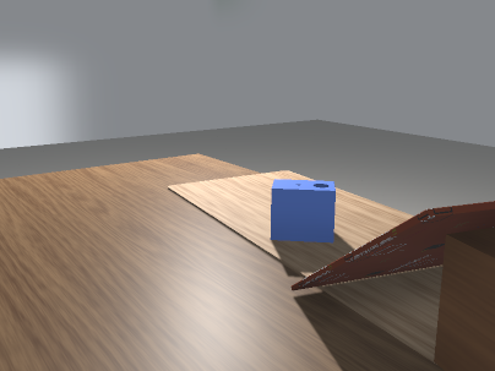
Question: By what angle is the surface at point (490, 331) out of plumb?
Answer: roughly 0°

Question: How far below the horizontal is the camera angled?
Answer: roughly 15°

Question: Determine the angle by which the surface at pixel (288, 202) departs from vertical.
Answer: roughly 0°

